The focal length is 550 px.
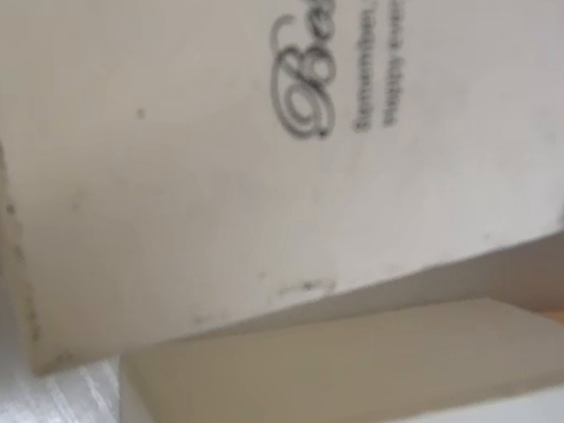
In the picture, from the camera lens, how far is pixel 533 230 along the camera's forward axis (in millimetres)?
90

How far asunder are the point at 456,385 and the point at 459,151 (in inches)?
1.48

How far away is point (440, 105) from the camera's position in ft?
0.25

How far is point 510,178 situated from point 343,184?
26 mm

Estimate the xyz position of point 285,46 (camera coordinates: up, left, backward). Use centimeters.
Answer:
(1.6, 0.1, -6.4)

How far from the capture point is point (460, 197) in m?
0.08

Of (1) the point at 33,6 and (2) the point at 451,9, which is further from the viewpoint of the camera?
(2) the point at 451,9

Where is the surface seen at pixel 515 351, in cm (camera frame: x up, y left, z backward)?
(-2.5, -4.0, -11.2)

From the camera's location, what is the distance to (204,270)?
0.210 feet

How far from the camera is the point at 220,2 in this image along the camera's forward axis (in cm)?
6.0

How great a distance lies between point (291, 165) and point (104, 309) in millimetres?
26

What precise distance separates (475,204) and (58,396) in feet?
0.24

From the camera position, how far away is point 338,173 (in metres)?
0.07

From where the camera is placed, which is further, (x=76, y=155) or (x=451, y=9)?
(x=451, y=9)

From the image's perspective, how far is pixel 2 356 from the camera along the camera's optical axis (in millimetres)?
86

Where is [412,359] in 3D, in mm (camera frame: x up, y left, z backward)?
(-25, -22, -105)

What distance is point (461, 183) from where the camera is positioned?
0.267 feet

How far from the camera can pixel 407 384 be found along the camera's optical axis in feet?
0.32

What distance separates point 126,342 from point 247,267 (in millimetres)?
17
